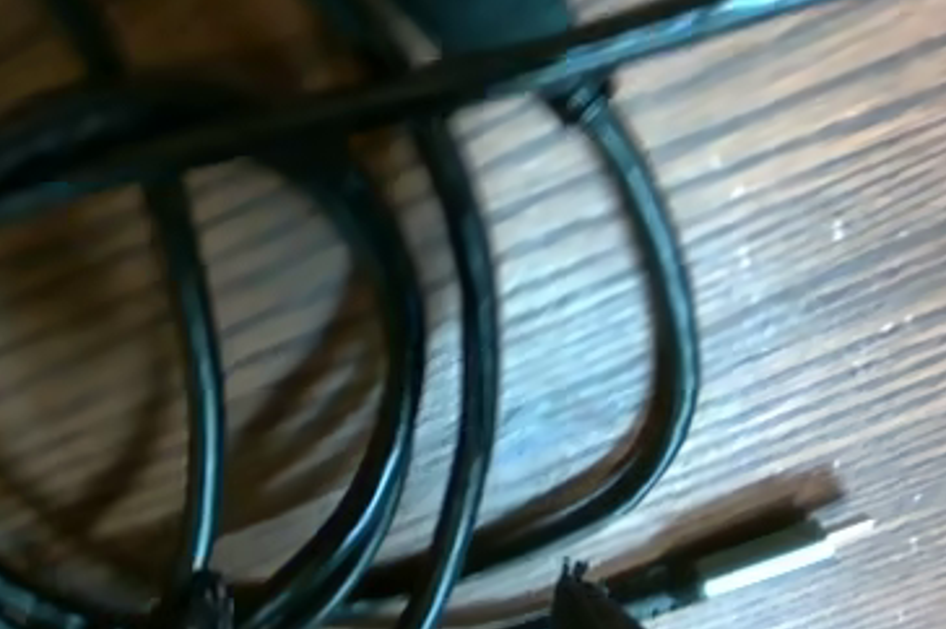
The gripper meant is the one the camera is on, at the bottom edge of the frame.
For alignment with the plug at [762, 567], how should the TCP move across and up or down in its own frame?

6.1 centimetres right, then 2.7 centimetres down

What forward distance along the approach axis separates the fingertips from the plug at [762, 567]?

3.7 centimetres

